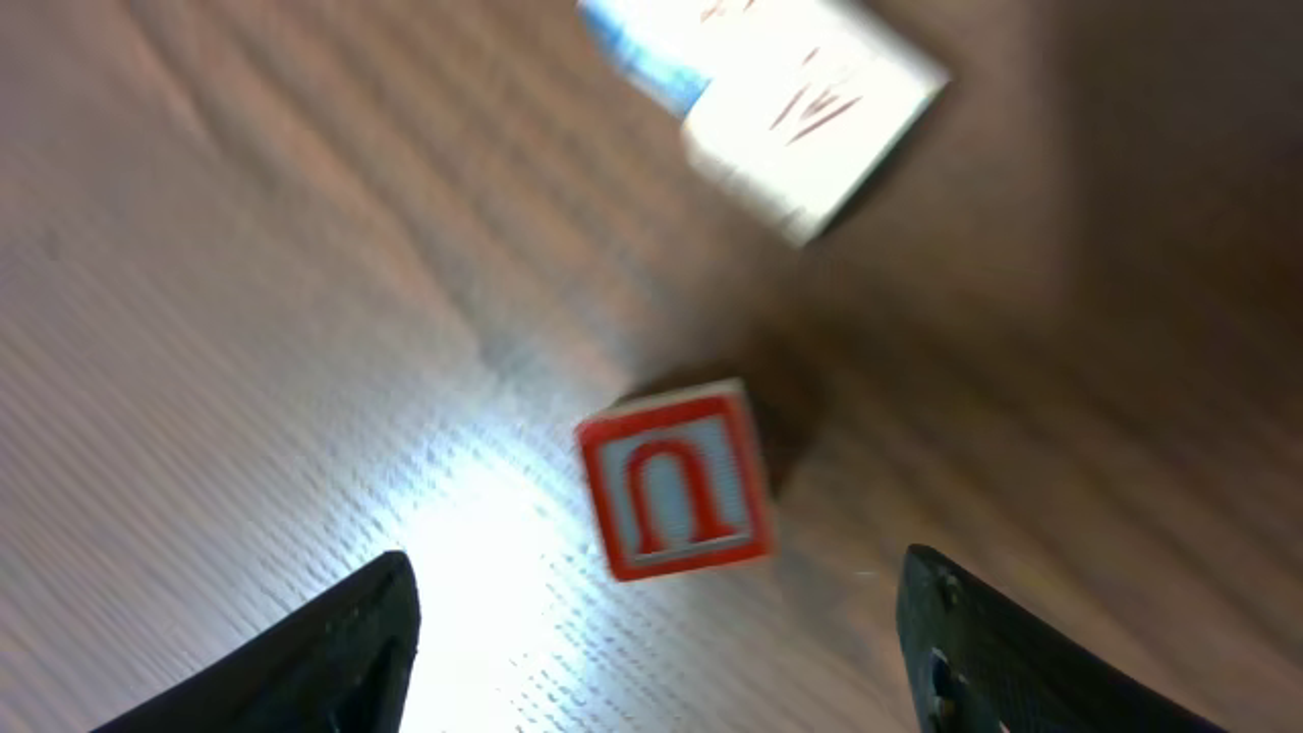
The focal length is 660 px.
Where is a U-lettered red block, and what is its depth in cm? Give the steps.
Location: (672, 446)
Opposite edges: (657, 395), (696, 568)
Span in the image = sqrt((696 - 657)**2 + (568 - 395)**2) = 177 px
True span ~ 3.1 cm
Depth = focal length * true span / span in the image = 660 * 3.1 / 177 = 11.6 cm
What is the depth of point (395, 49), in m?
0.151
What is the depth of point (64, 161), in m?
0.165
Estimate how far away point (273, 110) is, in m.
0.156
